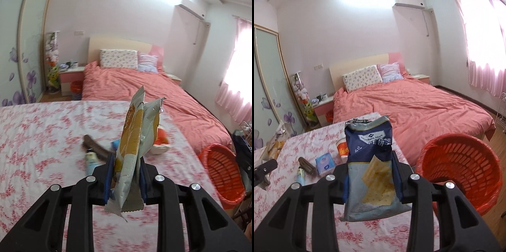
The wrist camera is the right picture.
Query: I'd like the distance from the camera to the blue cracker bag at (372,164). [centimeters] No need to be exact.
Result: 10 cm.
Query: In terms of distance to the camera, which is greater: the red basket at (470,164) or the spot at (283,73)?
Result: The spot at (283,73).
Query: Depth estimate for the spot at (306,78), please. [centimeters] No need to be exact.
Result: 189 cm.
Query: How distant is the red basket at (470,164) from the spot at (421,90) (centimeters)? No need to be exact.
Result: 137 cm.
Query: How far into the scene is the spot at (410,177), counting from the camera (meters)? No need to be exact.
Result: 0.08 m.
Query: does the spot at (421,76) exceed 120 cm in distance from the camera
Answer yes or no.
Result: Yes.
